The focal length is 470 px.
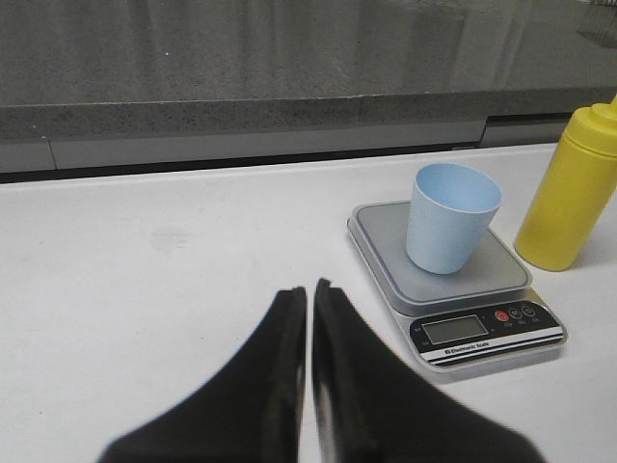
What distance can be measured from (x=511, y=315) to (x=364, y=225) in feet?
0.526

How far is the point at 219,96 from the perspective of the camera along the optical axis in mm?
569

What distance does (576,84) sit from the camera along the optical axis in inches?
28.15

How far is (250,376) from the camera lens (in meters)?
0.077

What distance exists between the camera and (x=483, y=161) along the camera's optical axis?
2.296 feet

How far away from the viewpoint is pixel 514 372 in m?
0.405

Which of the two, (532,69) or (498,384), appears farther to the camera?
(532,69)

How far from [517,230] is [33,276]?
52.4cm

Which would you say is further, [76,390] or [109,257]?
[109,257]

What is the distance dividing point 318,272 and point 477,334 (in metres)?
0.160

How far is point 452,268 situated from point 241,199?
0.263m

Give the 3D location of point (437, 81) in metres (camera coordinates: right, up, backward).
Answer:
(0.183, 0.184, -0.678)

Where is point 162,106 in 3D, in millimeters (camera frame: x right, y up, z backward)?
(-168, 119, -544)

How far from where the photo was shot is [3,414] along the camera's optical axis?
33.8 centimetres

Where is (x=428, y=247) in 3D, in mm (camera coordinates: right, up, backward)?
(106, -33, -421)

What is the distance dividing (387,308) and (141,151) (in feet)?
1.163

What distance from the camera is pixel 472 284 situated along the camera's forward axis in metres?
0.434

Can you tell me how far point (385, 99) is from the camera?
62.2 centimetres

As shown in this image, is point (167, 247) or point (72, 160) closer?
point (167, 247)

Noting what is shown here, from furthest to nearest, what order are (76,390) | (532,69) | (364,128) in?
(532,69)
(364,128)
(76,390)

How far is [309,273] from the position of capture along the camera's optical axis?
1.577ft

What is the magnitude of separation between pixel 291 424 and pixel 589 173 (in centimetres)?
46.0

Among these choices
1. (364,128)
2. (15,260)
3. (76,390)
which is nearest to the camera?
(76,390)
